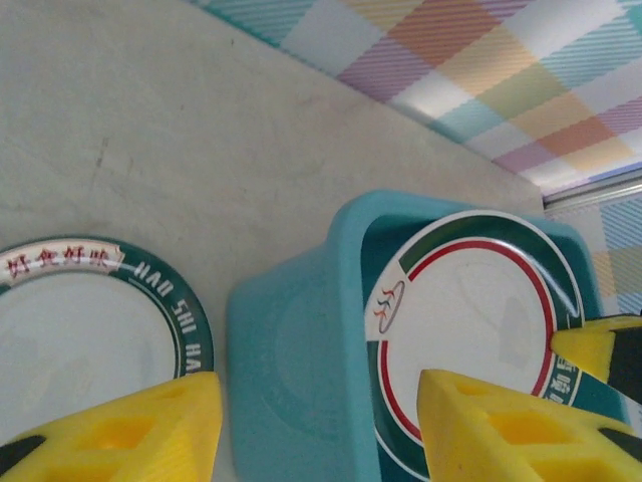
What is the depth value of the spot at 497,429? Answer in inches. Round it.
3 inches
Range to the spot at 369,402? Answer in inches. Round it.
7 inches
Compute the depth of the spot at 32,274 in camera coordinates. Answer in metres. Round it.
0.26 metres
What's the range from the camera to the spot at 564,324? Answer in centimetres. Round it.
29 centimetres
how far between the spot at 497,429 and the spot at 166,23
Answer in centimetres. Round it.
42 centimetres
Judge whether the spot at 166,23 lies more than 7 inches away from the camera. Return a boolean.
true
